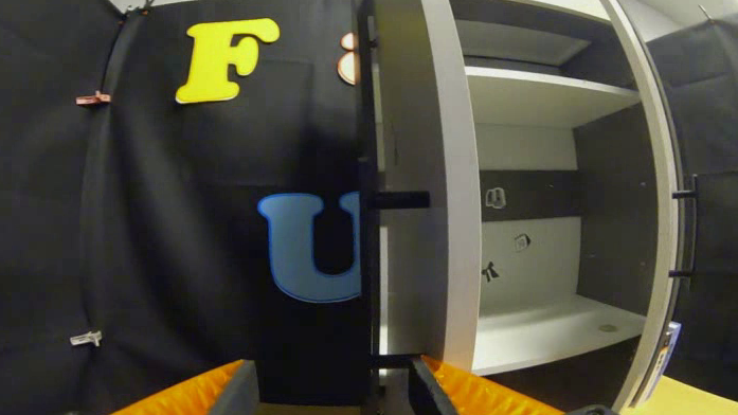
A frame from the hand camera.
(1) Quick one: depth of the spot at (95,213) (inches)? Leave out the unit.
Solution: 25.2
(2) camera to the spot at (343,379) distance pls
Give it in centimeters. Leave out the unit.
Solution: 86.2
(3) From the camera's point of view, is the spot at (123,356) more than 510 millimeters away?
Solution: Yes.
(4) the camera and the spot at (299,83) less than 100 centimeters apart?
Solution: Yes.
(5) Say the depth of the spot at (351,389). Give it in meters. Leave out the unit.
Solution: 0.861
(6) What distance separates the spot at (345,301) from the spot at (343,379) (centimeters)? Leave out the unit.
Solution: 27.8
